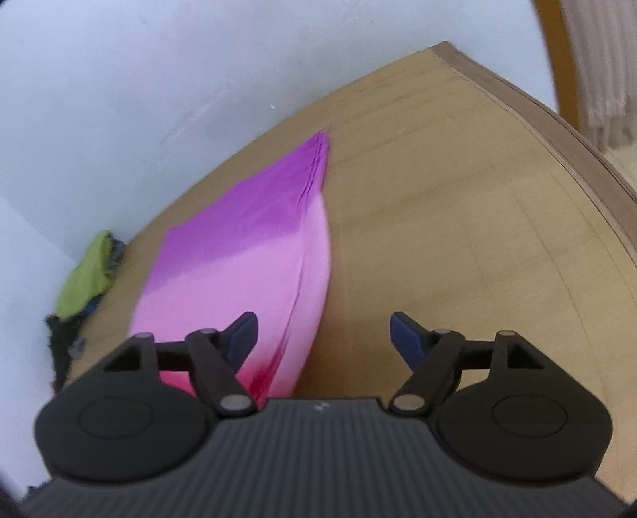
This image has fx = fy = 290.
Query: Give the pixel coordinates of a green garment. Answer in JSON.
Result: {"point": [88, 275]}
